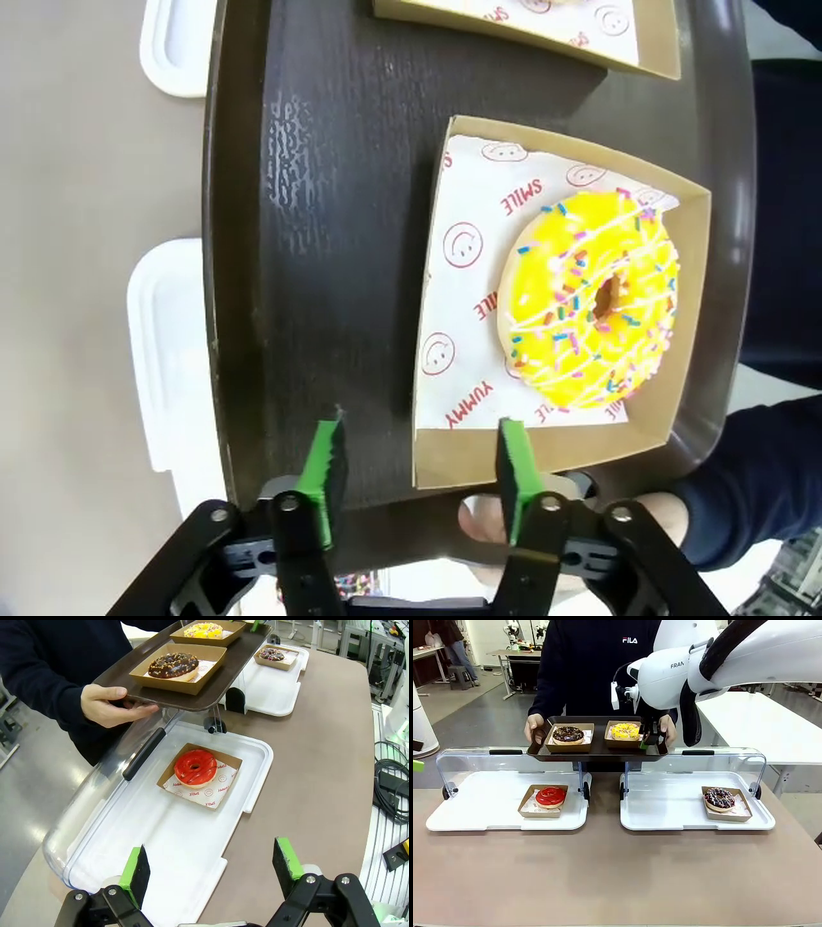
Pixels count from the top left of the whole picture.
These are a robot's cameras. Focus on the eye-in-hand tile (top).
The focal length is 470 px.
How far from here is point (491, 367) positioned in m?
0.18

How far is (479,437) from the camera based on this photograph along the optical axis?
0.19 metres

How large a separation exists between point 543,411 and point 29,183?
39.3 centimetres

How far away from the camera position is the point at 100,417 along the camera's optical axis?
32.1cm

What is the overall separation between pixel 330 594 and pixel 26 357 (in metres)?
0.37

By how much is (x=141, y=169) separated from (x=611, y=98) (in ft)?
1.04

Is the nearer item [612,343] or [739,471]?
[612,343]

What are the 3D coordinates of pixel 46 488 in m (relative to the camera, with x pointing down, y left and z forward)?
(0.155, 0.333, 0.308)

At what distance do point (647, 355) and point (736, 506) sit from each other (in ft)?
0.53

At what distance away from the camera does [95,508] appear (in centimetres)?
32.9

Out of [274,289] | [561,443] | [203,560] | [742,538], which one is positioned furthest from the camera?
[742,538]

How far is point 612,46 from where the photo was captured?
0.543ft

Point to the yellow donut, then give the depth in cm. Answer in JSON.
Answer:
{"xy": [591, 304], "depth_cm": 16.9}

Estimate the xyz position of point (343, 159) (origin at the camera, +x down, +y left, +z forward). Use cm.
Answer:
(-5.7, 2.4, 16.0)

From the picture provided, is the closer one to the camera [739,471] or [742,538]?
[742,538]

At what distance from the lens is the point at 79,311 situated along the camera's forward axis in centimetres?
30.0

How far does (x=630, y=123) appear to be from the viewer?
19.7 cm

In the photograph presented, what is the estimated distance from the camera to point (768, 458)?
25.8 cm
